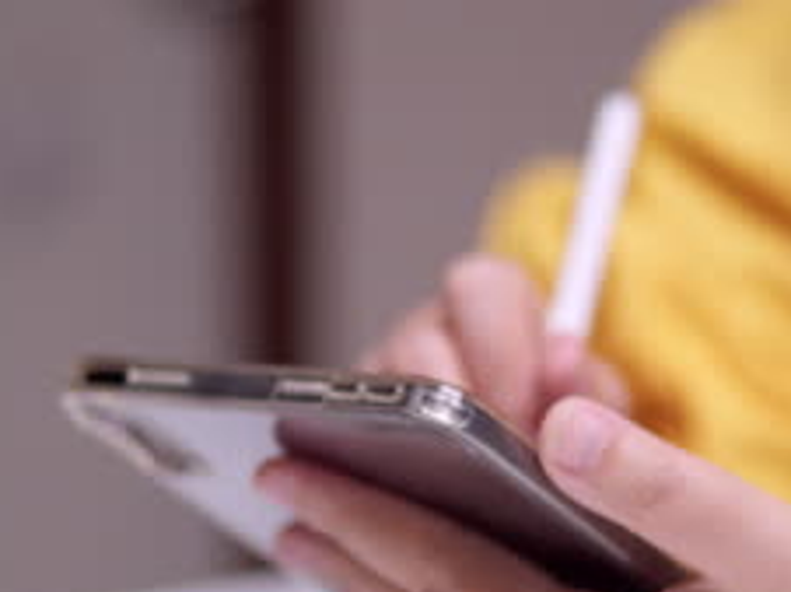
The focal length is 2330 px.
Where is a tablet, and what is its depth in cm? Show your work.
Position in the image: (351, 443)
Opposite edges: (71, 387), (680, 569)
Apparent size = √((680 - 71)² + (569 - 387)²) = 636 px
Physical size ≈ 13.6 cm
Distance = focal length × physical size / apparent size = 2330 × 13.6 / 636 = 49.8 cm
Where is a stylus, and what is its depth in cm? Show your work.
Position in the image: (596, 215)
Opposite edges: (568, 338), (624, 92)
Apparent size = √((624 - 568)² + (338 - 92)²) = 252 px
Physical size ≈ 7.6 cm
Distance = focal length × physical size / apparent size = 2330 × 7.6 / 252 = 70.3 cm
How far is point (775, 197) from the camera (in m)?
0.70
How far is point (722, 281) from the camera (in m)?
0.71
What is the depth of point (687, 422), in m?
0.69
